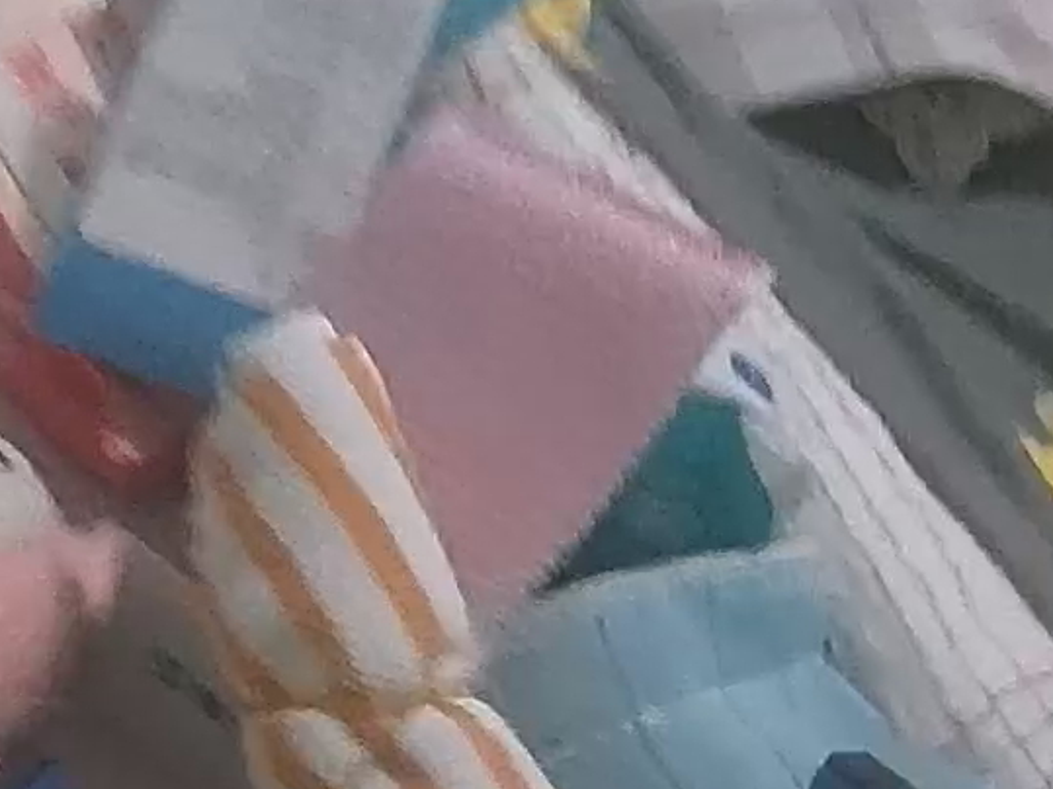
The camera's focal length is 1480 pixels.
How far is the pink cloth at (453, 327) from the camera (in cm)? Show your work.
Actual size: about 8.0 cm
Opposite edges: (341, 249), (640, 456)
Size in pixels = sqrt((640 - 341)^2 + (456 - 249)^2) = 364 px
Depth = focal length * actual size / size in pixels = 1480 * 8.0 / 364 = 32.5 cm
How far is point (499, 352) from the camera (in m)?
0.31
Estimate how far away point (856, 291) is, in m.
0.44
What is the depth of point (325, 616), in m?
0.25
